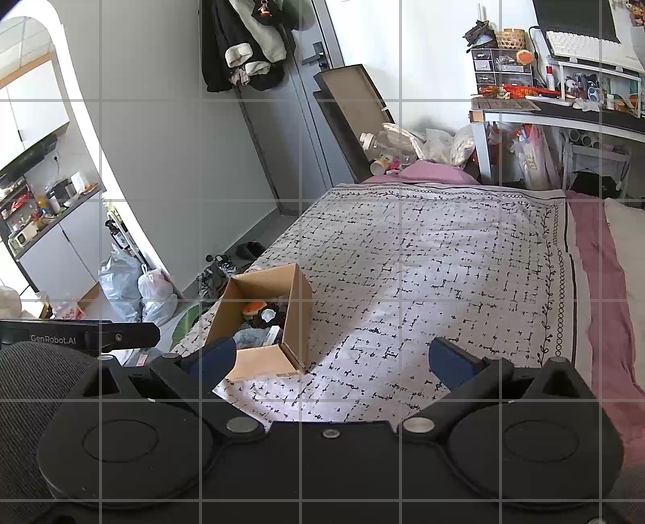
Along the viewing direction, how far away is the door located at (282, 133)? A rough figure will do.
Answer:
roughly 1666 mm
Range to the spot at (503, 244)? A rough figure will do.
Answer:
roughly 566 mm
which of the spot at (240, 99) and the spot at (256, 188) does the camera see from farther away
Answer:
the spot at (256, 188)
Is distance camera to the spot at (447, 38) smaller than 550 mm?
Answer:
nope
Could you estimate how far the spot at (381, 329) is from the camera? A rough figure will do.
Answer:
roughly 499 mm
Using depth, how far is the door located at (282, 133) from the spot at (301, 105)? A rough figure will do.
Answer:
roughly 246 mm
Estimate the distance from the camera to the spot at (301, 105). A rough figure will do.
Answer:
roughly 1473 mm
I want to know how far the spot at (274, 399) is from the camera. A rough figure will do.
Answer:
roughly 461 mm
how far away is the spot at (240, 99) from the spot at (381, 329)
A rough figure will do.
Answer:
roughly 1743 mm
